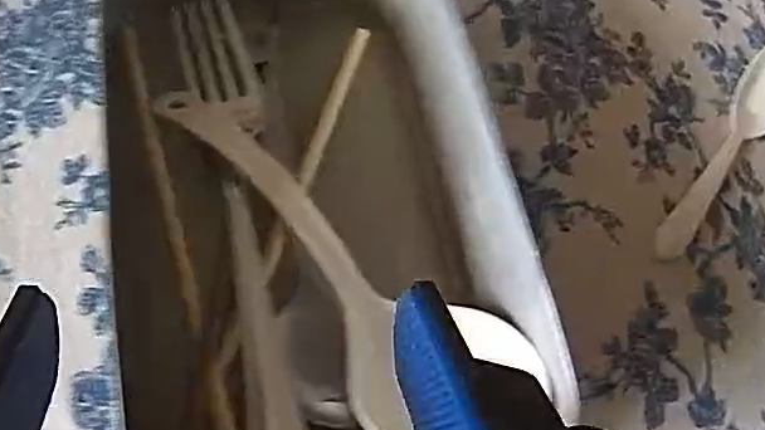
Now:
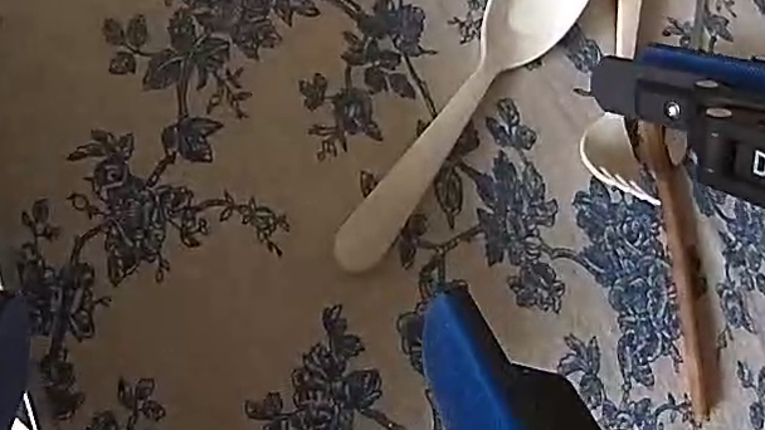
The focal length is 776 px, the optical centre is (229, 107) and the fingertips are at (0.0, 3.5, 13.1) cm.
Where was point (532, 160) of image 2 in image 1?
[762, 203]
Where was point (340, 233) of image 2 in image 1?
[656, 236]
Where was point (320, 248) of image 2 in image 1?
[643, 244]
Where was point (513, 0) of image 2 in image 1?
[750, 92]
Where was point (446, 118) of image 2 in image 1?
[713, 168]
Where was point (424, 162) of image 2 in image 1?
[702, 196]
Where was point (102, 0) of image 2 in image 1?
[489, 48]
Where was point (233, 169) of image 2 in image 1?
[586, 182]
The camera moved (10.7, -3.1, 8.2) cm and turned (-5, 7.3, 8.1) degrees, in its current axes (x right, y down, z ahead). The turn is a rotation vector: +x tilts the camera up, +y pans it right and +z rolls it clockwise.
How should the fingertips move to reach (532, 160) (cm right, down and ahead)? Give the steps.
Match in image 1: (762, 203)
Lens distortion: too large to triangulate
Estimated depth: about 23.9 cm
Right of the camera: about 9.9 cm
Down from the camera: about 1.7 cm
Offset = (right, down, depth) - fingertips = (9.9, 1.7, 23.9) - (0.0, 3.5, 13.1) = (9.9, -1.8, 10.8) cm
Would the fingertips close on that exact spot? no
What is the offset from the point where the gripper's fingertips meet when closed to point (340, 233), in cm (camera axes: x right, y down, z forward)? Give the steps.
Match in image 1: (656, 236)
Lens distortion: too large to triangulate
Estimated depth: about 21.1 cm
Right of the camera = (x - centre x) * depth / focal length = (340 - 229) * 21.1 / 776 = 3.0 cm
Down from the camera = (y - centre y) * depth / focal length = (233 - 107) * 21.1 / 776 = 3.4 cm
Offset = (right, down, depth) - fingertips = (3.0, 3.4, 21.1) - (0.0, 3.5, 13.1) = (3.0, -0.1, 8.0) cm
Would the fingertips close on that exact spot? no
